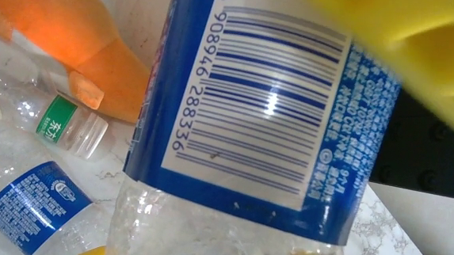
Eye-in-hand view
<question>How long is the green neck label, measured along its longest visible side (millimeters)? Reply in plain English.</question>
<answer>In the real world, the longest dimension of the green neck label is about 36 millimetres.</answer>
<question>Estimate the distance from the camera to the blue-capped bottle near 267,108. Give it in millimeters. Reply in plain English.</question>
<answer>The blue-capped bottle near 267,108 has a depth from the camera of 59 millimetres.</answer>
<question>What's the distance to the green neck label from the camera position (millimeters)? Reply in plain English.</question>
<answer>From the viewpoint of this photo, the green neck label is 253 millimetres away.</answer>
